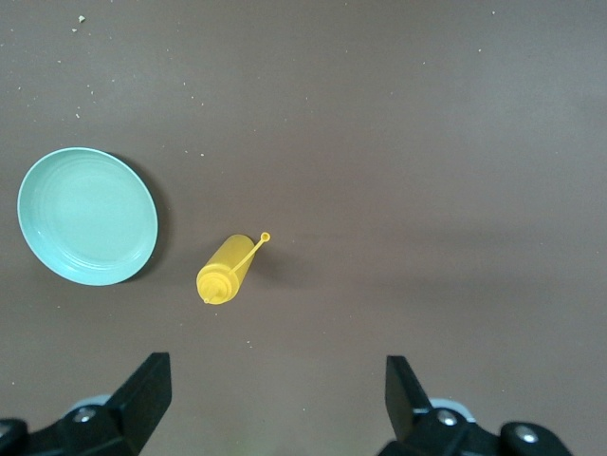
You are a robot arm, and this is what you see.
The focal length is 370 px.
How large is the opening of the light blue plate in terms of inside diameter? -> 18.7 cm
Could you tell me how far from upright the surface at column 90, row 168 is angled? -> 77°
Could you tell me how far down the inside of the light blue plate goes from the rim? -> 2.0 cm
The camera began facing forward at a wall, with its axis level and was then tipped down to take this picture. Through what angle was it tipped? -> 77°
